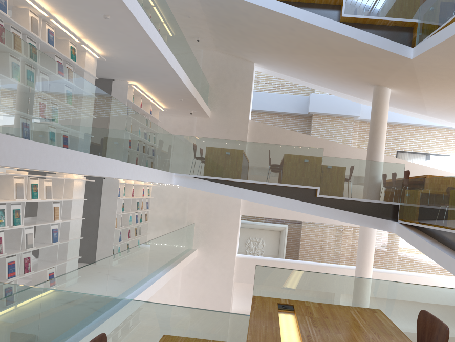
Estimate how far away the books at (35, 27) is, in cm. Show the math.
Edges: (31, 15), (38, 36)
True size ≈ 27.8 cm
Size in the image = √((38 - 31)² + (36 - 15)²) = 22 px
Focal length ≈ 450 px
Distance = focal length × true size / size in the image = 450 × 27.8 / 22 = 568.6 cm
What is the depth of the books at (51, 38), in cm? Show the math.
Edges: (49, 28), (53, 46)
True size ≈ 25.0 cm
Size in the image = √((53 - 49)² + (46 - 28)²) = 18 px
Distance = focal length × true size / size in the image = 450 × 25.0 / 18 = 625.0 cm
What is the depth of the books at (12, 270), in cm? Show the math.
Edges: (11, 261), (11, 278)
True size ≈ 21.1 cm
Size in the image = 278 - 261 = 17 px
Distance = focal length × true size / size in the image = 450 × 21.1 / 17 = 558.5 cm
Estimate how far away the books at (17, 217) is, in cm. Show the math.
Edges: (16, 208), (17, 225)
True size ≈ 20.9 cm
Size in the image = √((17 - 16)² + (225 - 208)²) = 17 px
Distance = focal length × true size / size in the image = 450 × 20.9 / 17 = 553.2 cm
